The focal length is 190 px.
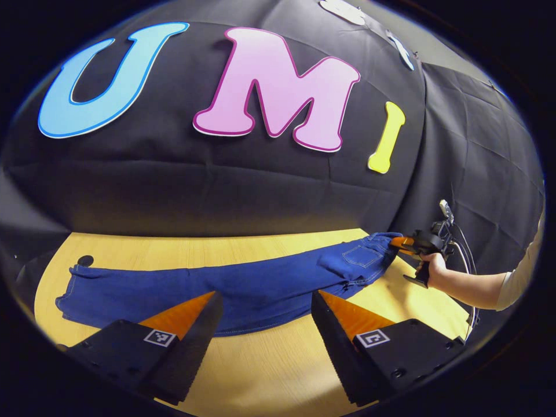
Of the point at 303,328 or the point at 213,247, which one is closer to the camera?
the point at 303,328

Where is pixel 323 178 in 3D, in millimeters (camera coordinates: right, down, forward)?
(122, -92, 478)

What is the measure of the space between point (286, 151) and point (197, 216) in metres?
0.270

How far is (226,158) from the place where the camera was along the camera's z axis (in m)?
0.348

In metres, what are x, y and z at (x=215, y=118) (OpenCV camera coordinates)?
(-0.110, -0.186, 0.286)

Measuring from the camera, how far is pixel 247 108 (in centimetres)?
29.8

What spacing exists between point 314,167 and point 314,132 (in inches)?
3.97

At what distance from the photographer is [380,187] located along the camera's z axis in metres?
0.616

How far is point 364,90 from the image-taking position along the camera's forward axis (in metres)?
0.377

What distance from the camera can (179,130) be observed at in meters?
0.274

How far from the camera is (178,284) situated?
0.325m

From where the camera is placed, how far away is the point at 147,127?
24.1 cm

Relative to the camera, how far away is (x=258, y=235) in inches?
20.92

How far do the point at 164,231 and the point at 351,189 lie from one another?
56.0 cm

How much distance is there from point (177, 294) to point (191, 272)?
7.6cm

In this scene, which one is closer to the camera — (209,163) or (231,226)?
(209,163)

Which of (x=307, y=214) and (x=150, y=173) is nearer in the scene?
(x=150, y=173)
